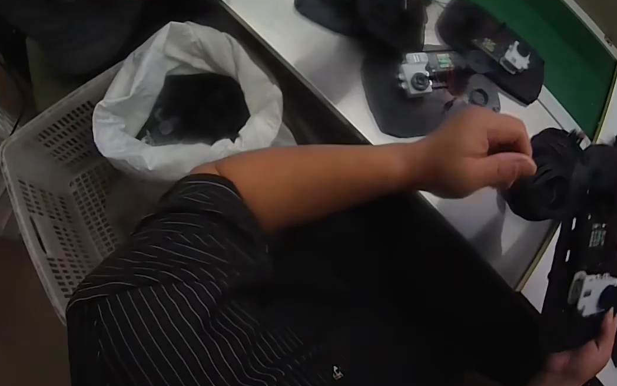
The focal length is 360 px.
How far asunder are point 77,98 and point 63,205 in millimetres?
326

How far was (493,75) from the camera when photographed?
20.37 inches

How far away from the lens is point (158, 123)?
0.628 meters

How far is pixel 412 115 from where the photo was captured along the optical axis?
49.7 centimetres

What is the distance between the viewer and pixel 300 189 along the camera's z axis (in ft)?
1.128

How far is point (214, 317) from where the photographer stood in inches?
7.96

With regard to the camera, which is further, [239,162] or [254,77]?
[254,77]

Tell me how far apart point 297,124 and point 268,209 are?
33.4 cm

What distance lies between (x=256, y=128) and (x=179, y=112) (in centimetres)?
18.7

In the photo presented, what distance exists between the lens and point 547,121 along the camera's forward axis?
0.529 meters

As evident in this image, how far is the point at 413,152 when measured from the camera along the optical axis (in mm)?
302

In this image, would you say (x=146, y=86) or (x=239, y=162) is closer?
(x=239, y=162)

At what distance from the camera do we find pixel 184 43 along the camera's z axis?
56.9cm

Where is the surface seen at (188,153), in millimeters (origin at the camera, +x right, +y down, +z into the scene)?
(-174, -53, 507)

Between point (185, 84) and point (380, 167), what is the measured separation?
0.460 meters

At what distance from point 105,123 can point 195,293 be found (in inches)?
16.65

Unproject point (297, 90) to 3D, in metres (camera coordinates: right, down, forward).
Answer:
(-0.020, -0.189, 0.651)

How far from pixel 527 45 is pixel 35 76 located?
109.3 cm

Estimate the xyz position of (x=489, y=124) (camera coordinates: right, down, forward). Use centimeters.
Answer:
(14.4, -4.8, 25.9)

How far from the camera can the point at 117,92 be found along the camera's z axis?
545 millimetres
